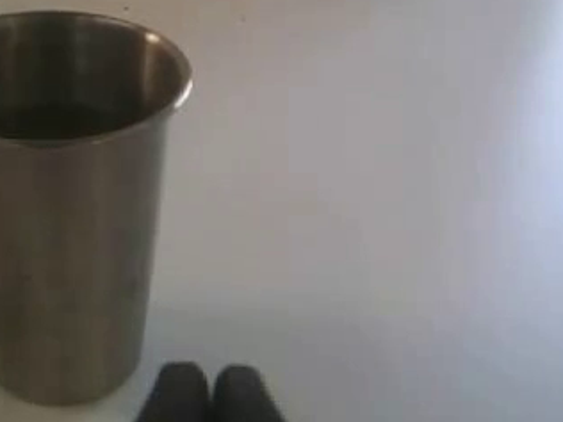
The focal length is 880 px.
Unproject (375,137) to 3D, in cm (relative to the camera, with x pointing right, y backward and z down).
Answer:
(5.3, -50.7, -4.2)

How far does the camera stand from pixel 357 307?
0.39 metres

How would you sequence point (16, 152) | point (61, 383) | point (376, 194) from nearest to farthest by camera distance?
point (16, 152)
point (61, 383)
point (376, 194)

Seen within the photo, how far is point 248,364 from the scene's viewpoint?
1.156 ft

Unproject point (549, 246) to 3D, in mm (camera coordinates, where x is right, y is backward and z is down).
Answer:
(129, -440, 17)

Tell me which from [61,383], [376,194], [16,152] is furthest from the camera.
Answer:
[376,194]

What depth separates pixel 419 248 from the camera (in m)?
0.43

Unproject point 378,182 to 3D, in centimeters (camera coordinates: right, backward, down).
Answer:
(5.1, -47.0, -1.5)

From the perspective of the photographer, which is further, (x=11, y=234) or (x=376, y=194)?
(x=376, y=194)

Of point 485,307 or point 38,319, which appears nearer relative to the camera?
point 38,319

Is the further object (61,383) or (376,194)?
(376,194)

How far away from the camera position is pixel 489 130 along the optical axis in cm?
52.7

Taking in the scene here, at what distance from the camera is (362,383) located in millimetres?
352

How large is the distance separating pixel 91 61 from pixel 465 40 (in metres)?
0.38

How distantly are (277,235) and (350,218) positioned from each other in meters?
0.04

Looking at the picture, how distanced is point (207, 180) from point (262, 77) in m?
0.12

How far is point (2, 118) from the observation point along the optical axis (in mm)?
309

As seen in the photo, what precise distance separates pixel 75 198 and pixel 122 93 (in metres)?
0.07

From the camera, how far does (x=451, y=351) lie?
0.37 meters

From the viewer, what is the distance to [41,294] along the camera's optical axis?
28.3 centimetres

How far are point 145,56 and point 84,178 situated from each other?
0.07 metres

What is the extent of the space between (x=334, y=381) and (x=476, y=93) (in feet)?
0.90

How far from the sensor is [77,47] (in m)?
0.31
